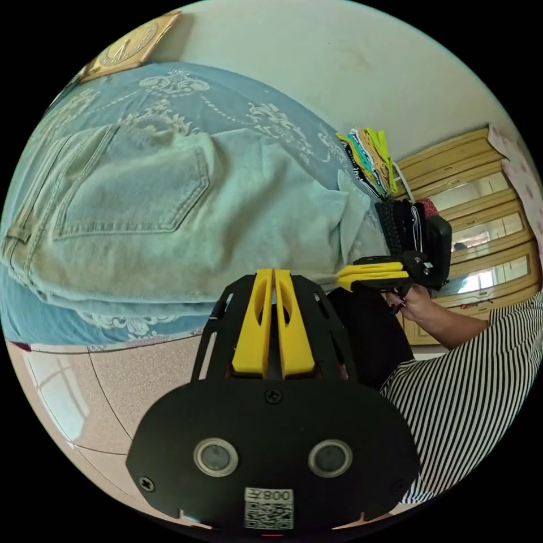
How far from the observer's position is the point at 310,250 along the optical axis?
50.6 cm

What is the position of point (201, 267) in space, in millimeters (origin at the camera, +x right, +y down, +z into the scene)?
(-143, -19, 298)

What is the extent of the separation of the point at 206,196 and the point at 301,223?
308 millimetres

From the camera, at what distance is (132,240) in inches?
8.43

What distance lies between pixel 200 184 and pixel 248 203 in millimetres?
126

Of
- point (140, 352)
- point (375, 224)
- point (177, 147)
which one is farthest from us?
point (375, 224)

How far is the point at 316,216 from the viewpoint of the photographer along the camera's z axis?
0.56 meters

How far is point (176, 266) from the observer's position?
26.8 cm

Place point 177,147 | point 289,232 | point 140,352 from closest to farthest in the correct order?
point 177,147 < point 289,232 < point 140,352

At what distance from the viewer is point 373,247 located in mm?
868

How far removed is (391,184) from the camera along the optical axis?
113.0 centimetres

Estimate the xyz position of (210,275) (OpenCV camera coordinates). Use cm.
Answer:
(-12.7, -0.2, 31.0)

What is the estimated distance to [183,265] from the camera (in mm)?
277

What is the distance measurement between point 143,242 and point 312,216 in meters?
0.52

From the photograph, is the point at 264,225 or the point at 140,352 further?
the point at 140,352

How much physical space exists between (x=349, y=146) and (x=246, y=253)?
5.357 feet

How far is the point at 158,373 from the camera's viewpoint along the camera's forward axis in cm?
84.3

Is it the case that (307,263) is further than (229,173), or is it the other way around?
(307,263)

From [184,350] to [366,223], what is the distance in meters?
1.55

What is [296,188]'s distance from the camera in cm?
51.5

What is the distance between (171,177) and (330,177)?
801mm

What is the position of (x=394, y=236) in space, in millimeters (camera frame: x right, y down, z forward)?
(1043, -347, 1112)

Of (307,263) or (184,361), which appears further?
(184,361)
